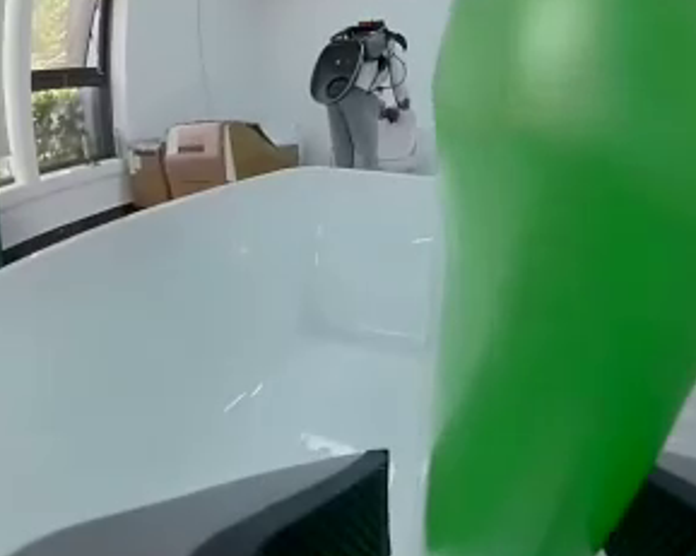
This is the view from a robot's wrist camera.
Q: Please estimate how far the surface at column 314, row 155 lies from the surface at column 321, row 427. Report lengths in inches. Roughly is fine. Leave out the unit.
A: 134
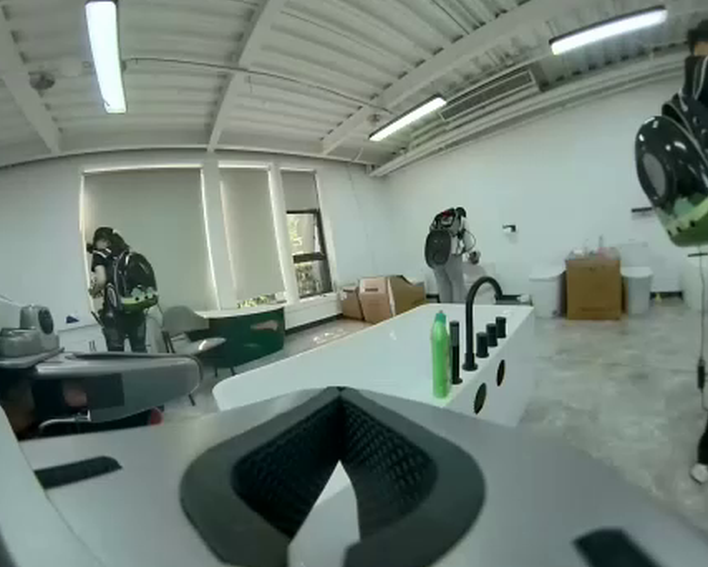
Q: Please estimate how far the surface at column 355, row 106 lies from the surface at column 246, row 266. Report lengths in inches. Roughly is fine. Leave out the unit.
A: 101
